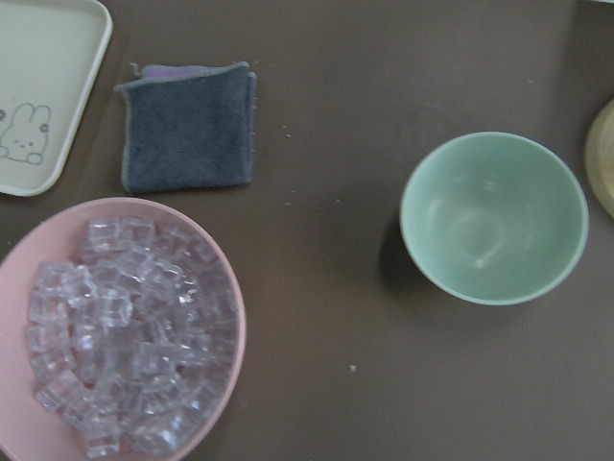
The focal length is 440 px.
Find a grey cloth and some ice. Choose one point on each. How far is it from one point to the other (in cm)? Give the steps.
Grey cloth: at (190, 112), depth ≈ 43.1 cm
Ice: at (50, 335), depth ≈ 34.8 cm
Difference in the image plane ≈ 21.5 cm
Depth difference = 43.1 - 34.8 = 8.3 cm
Distance = √(difference in the image plane² + depth difference²) = √(21.5² + 8.3²) = 23.0 cm
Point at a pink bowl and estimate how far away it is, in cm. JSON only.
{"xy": [35, 434], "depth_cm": 31.8}
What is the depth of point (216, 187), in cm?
42.2
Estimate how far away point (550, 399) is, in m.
0.353
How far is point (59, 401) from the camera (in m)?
0.340
